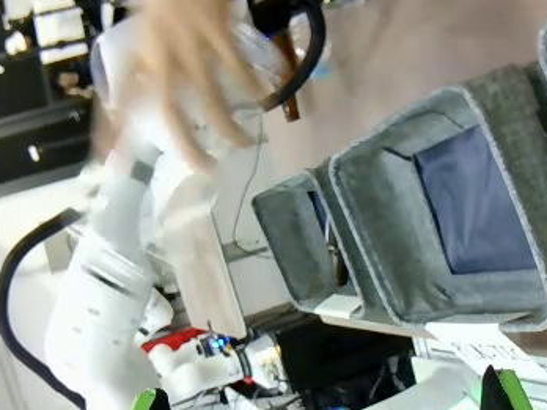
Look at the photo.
The scene depth at pixel (360, 365) is 215.0 cm.
Pixel (266, 377) and pixel (451, 373) are 130.7 cm apart.
Measured from the camera, pixel (462, 27) is 55.9 cm away.
The actual distance between pixel (448, 7) and pixel (462, 27) is close to 2.9 cm.
The depth of pixel (472, 291) is 63.2 cm.
Going straight from pixel (360, 365) to pixel (472, 291) covers 160.9 cm.
